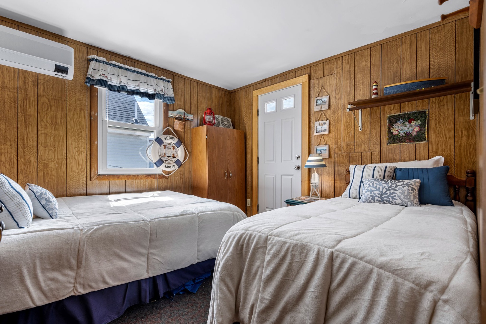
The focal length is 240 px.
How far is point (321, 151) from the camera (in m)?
3.125
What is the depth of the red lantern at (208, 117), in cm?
368.6
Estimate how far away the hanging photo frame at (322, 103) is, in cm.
316.0
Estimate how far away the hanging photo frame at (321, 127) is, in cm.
316.0
